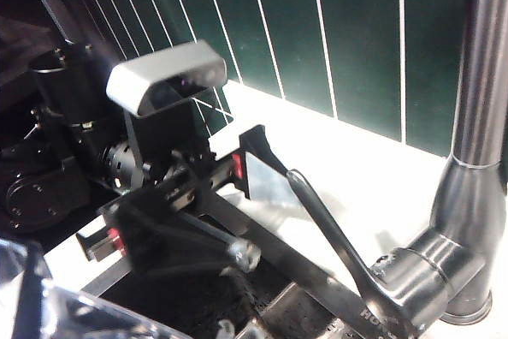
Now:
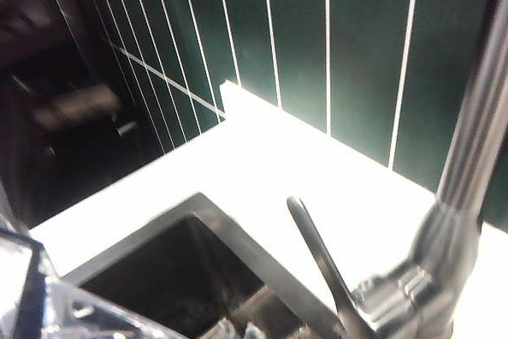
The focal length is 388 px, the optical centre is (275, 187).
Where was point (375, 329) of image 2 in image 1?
[400, 305]
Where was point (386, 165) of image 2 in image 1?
[399, 140]
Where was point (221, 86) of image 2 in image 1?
[224, 87]
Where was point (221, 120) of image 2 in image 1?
[229, 120]
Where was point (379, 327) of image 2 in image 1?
[405, 303]
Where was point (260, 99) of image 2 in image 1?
[262, 93]
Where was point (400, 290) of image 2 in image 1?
[425, 261]
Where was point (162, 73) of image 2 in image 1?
hidden
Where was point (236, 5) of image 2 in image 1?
[226, 0]
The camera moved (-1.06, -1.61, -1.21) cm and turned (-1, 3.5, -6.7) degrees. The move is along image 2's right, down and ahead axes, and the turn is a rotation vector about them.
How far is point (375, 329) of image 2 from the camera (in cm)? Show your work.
In image 1: (400, 305)
Lens distortion: small
Corrected for the turn = (400, 305) rotated by (1, -3.5, 6.7) degrees = (360, 308)
Shift in y = 308 − 329 = -21 px
Pixels from centre = 308 − 187 = 121 px
Depth = (focal length × move down − pixels from centre × move ahead) / shift = (388 × (-1.61) − 121 × (-1.21)) / (-21) = (-624.68 − (-146.41)) / (-21) = -478.27 / (-21) = 22.8 cm
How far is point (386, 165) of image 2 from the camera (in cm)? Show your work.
In image 1: (399, 140)
Lens distortion: small
Corrected for the turn = (399, 140) rotated by (1, -3.5, 6.7) degrees = (379, 147)
Shift in y = 147 − 165 = -18 px
Pixels from centre = 147 − 187 = -40 px
Depth = (focal length × move down − pixels from centre × move ahead) / shift = (388 × (-1.61) − (-40) × (-1.21)) / (-18) = (-624.68 − 48.4) / (-18) = -673.08 / (-18) = 37.4 cm
